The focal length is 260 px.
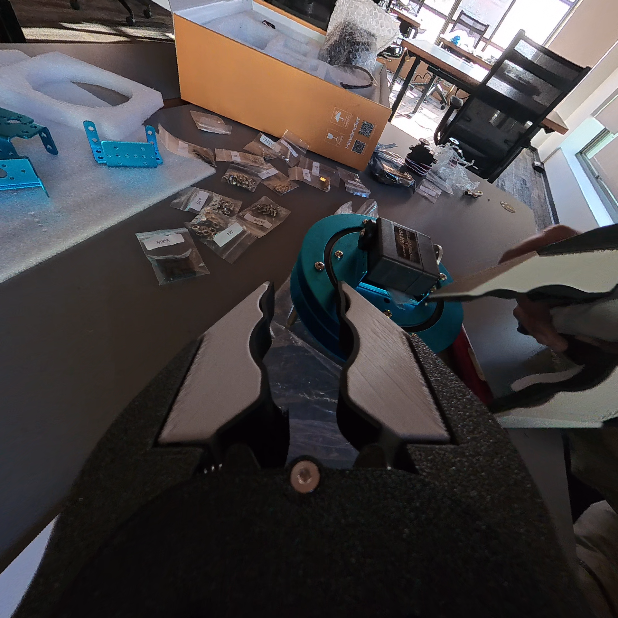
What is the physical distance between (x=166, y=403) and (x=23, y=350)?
0.154m

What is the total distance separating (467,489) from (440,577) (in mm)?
19

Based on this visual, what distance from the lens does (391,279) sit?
154mm

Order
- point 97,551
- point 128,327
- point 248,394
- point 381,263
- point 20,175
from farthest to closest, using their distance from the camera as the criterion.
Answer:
point 20,175
point 128,327
point 381,263
point 248,394
point 97,551

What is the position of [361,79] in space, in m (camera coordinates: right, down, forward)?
(0.093, -0.405, 0.457)

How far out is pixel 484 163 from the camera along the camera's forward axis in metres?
1.882

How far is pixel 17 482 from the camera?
0.124 meters

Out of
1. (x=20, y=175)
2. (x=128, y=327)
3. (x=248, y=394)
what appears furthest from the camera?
(x=20, y=175)

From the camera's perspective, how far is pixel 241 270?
23.5cm

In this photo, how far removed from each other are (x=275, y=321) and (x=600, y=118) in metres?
5.592

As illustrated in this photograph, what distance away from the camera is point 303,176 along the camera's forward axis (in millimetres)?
343

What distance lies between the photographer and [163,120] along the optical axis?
328mm

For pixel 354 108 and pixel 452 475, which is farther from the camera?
pixel 354 108

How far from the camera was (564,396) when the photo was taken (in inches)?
5.50

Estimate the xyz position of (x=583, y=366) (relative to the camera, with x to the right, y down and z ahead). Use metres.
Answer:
(0.163, 0.034, 0.154)

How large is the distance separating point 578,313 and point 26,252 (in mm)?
373

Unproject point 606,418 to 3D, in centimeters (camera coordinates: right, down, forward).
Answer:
(15.7, 5.7, 13.6)

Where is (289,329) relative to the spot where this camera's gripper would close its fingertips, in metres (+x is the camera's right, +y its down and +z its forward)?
(-0.016, 0.031, 0.062)

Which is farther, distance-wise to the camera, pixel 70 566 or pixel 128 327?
pixel 128 327

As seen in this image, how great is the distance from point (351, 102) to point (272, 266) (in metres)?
0.267

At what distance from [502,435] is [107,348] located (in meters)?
0.206

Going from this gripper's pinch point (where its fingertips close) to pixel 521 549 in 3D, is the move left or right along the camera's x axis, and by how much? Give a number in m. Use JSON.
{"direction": "right", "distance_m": 0.037}

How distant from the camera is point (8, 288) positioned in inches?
6.66

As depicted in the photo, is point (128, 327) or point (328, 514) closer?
point (328, 514)

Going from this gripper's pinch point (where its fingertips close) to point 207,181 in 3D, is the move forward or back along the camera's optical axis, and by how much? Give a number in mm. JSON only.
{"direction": "forward", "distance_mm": 137}

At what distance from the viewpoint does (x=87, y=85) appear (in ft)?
1.033

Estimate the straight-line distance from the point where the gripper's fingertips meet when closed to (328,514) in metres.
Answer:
0.118
